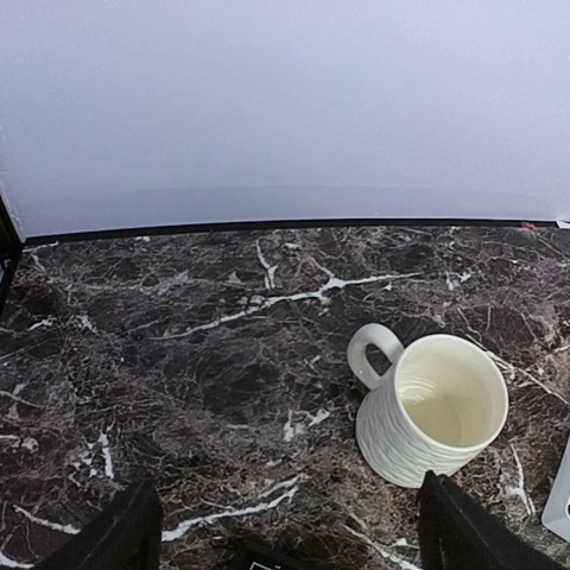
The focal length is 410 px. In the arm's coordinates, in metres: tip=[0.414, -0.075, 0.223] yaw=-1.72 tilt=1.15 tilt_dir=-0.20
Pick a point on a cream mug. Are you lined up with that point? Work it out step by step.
Cream mug: pixel (429, 415)
Going straight down, the gripper lands at: (258, 555)
Gap right in the picture ≈ 0.142 m
Gap up in the picture ≈ 0.111 m
Picture right, in the arm's axes = (cos(yaw), sin(yaw)) = (cos(-1.72), sin(-1.72)) = (-0.149, -0.989)
Picture up, in the arm's axes = (-sin(yaw), cos(yaw)) = (0.989, -0.149)
Move = gap right * picture right + gap up * picture up = 0.142 * (-0.149, -0.989) + 0.111 * (0.989, -0.149) = (0.089, -0.157) m
New position = tip + move = (0.414, -0.075) + (0.089, -0.157) = (0.503, -0.232) m
Length of the move = sqrt(0.089^2 + (-0.157)^2) = 0.180 m
Lined up (within 0.02 m)? 0.180 >= 0.02, so no
